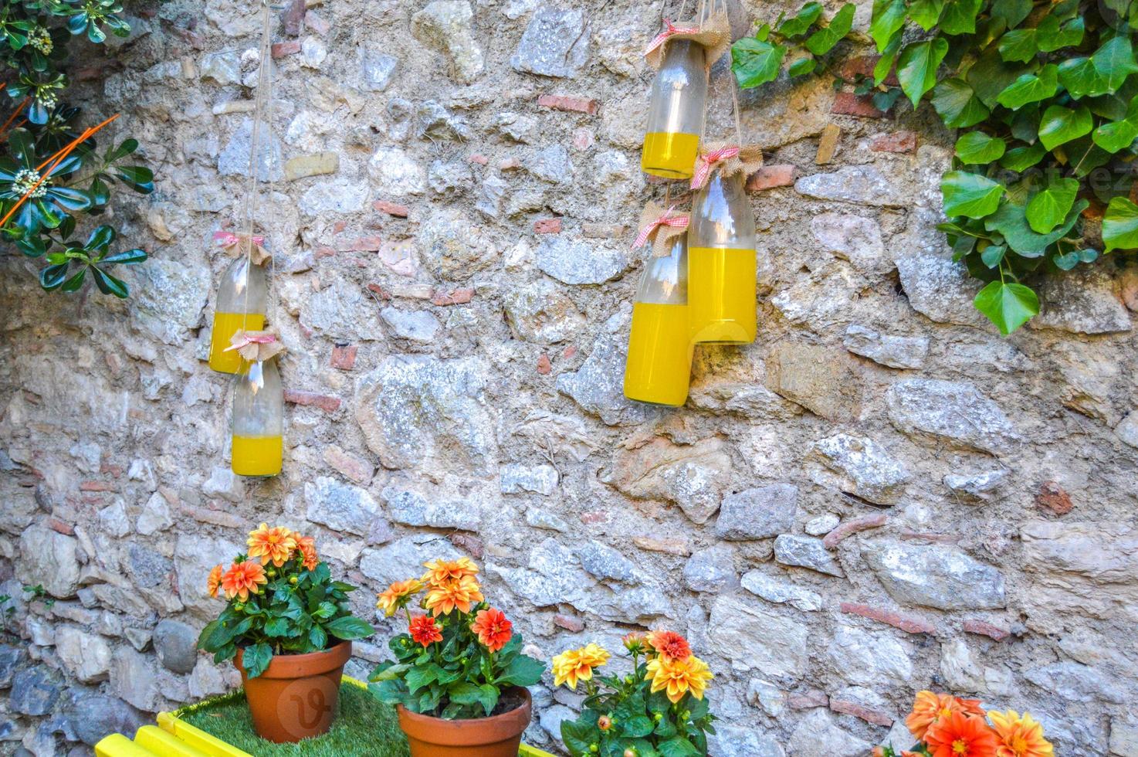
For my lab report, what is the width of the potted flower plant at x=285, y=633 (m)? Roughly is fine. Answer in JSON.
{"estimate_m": 0.2}
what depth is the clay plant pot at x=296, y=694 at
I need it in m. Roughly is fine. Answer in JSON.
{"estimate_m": 1.6}
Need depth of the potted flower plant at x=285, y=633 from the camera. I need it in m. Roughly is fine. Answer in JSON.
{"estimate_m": 1.6}
